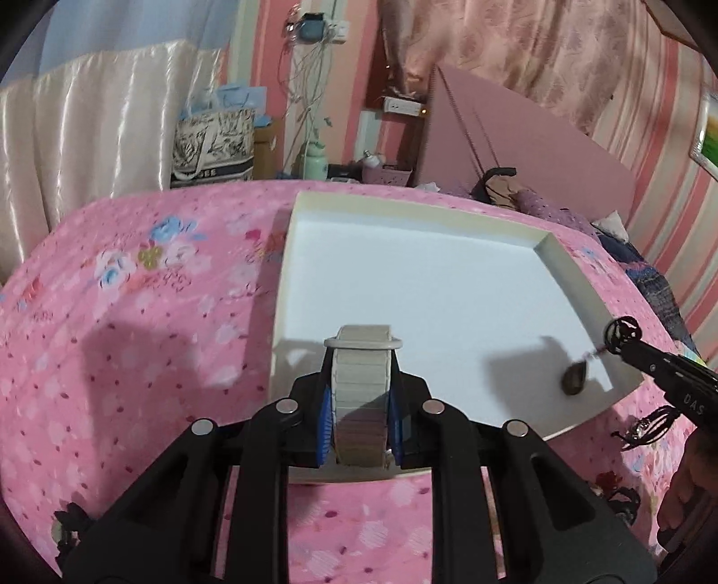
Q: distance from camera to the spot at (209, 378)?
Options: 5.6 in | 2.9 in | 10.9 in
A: 5.6 in
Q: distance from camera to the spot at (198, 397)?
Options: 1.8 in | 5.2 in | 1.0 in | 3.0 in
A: 5.2 in
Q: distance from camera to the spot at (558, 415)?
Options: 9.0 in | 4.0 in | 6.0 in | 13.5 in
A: 6.0 in
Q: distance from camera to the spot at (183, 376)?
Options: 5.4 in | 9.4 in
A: 5.4 in
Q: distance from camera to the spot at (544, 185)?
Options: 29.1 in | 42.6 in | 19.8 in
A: 42.6 in
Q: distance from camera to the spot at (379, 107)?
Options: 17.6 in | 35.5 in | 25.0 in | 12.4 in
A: 35.5 in
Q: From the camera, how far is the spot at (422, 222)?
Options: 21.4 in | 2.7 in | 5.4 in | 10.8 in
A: 10.8 in
